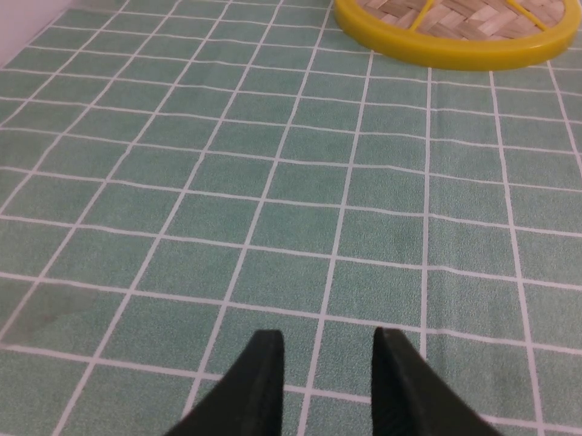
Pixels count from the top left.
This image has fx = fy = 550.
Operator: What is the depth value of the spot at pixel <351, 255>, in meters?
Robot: 0.305 meters
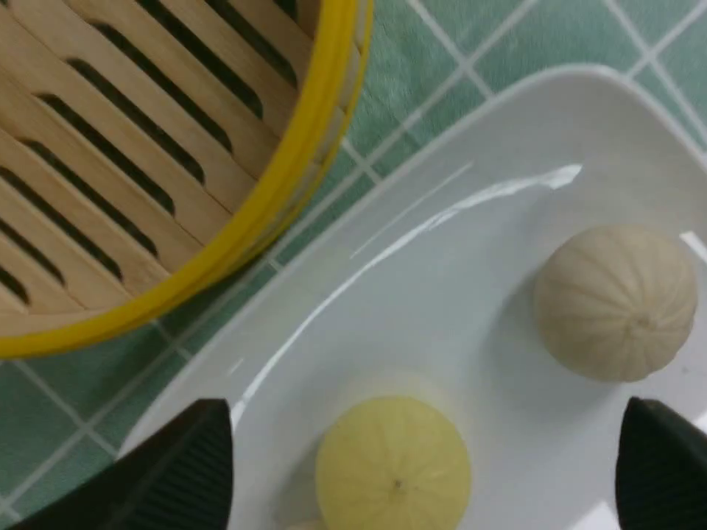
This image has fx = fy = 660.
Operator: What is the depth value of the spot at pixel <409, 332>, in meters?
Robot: 0.246 meters
